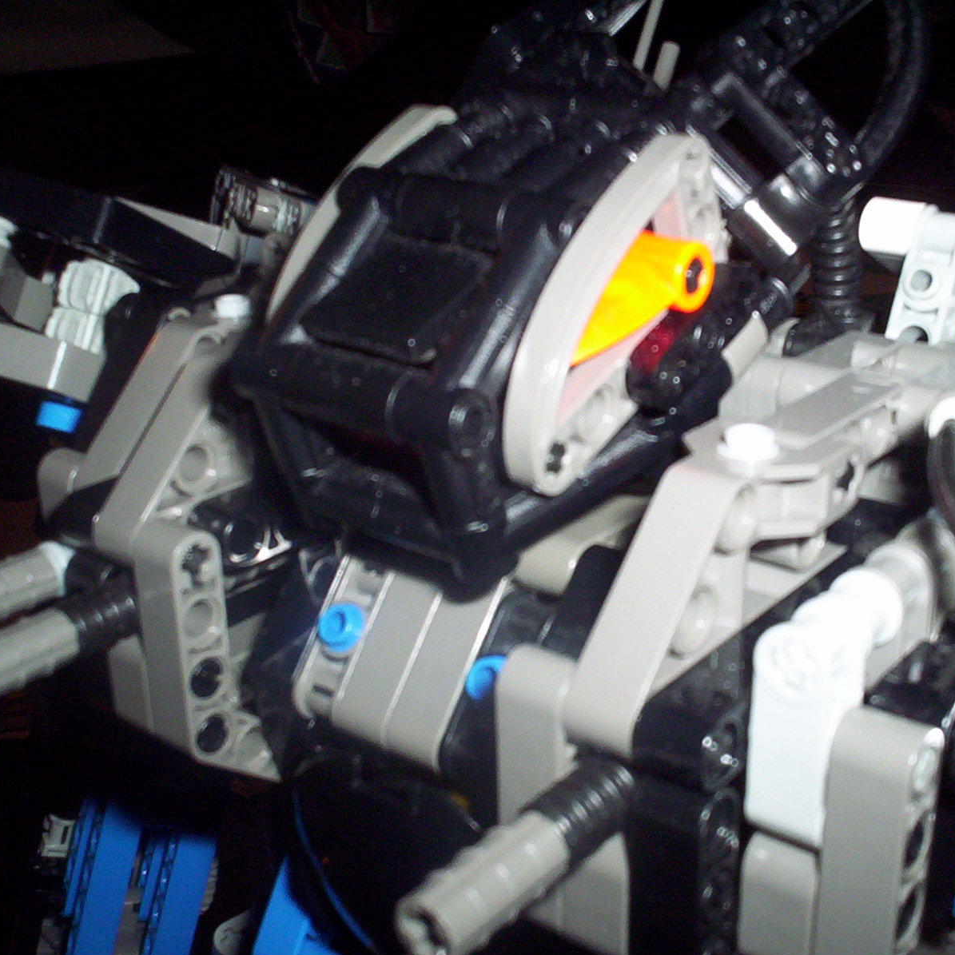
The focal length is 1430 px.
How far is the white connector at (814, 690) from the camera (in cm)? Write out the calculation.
Edges: (855, 568), (759, 827)
Physical span ~ 2.7 cm
Span in the image = sqrt((855 - 759)**2 + (827 - 568)**2) = 276 px
Distance from the camera = focal length * physical span / span in the image = 1430 * 2.7 / 276 = 14.0 cm
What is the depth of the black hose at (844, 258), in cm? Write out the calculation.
Edges: (844, 204), (859, 329)
Physical span ~ 1.9 cm
Span in the image = sqrt((859 - 844)**2 + (329 - 204)**2) = 126 px
Distance from the camera = focal length * physical span / span in the image = 1430 * 1.9 / 126 = 21.6 cm
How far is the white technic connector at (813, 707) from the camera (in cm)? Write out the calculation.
Edges: (853, 569), (760, 827)
Physical span ~ 2.7 cm
Span in the image = sqrt((853 - 760)**2 + (827 - 569)**2) = 274 px
Distance from the camera = focal length * physical span / span in the image = 1430 * 2.7 / 274 = 14.1 cm
